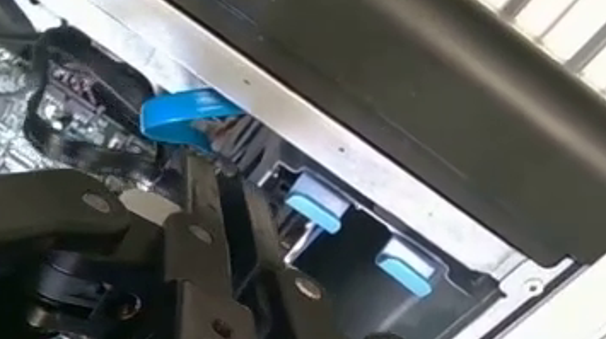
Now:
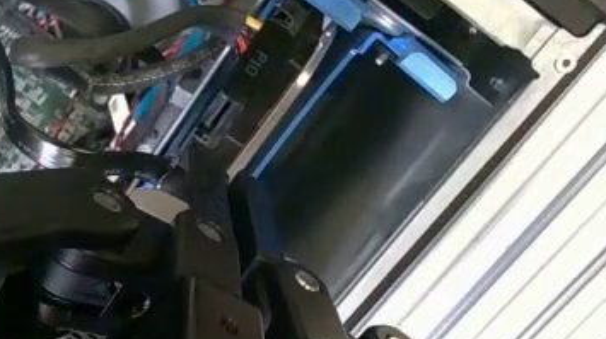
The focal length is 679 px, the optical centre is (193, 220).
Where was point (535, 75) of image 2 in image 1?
[502, 295]
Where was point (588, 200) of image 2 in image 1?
out of view
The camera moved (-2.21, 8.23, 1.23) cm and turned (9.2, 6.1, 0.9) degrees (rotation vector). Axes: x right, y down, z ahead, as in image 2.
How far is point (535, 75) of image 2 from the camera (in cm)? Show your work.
In image 1: (502, 295)
Lens distortion: small
With the camera's turn undone = (502, 295) rotated by (-9.2, -6.1, -0.9) degrees = (428, 398)
Shift in y = 398 - 75 = 323 px
Pixels from centre = 398 - 220 = 178 px
Depth = (focal length * move down - pixels from centre * move ahead) / shift = (679 * 8.23 - 178 * 1.23) / 323 = (5588.17 - 218.94) / 323 = 5369.23 / 323 = 16.6 cm
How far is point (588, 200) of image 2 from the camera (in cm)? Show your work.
In image 1: out of view, so can't triangulate
Depth by eye ~ 33.7 cm
